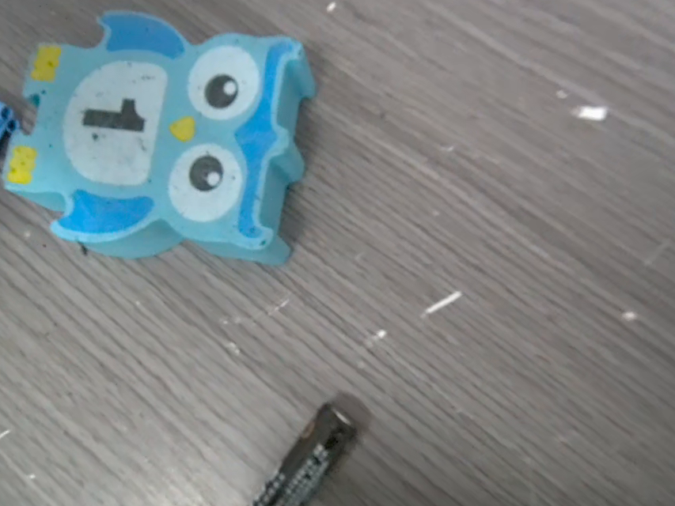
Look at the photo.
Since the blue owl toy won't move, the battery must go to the left in the image to meet it.
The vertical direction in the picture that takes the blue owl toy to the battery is down.
